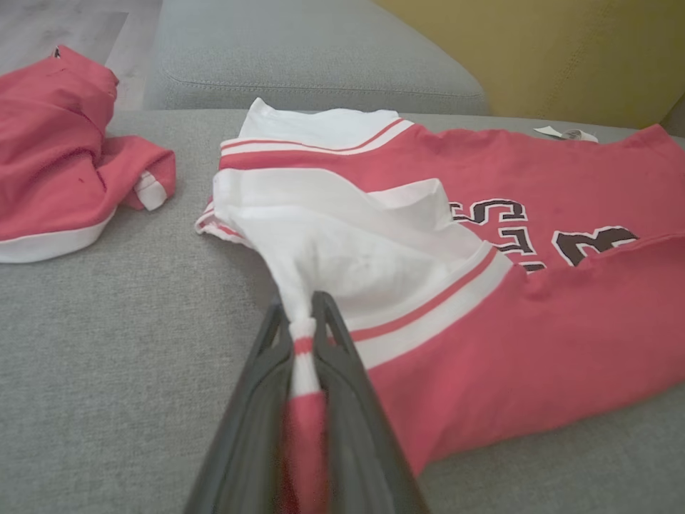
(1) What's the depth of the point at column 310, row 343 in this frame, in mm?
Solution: It's about 87 mm away.
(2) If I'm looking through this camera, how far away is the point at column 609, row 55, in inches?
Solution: Somewhere near 21.6 in.
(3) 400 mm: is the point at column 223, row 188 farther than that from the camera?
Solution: No.
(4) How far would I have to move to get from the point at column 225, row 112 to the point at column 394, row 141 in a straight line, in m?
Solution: Roughly 0.161 m.
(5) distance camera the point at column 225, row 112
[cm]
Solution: 32.1 cm.
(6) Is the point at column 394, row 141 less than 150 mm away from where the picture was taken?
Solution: No.
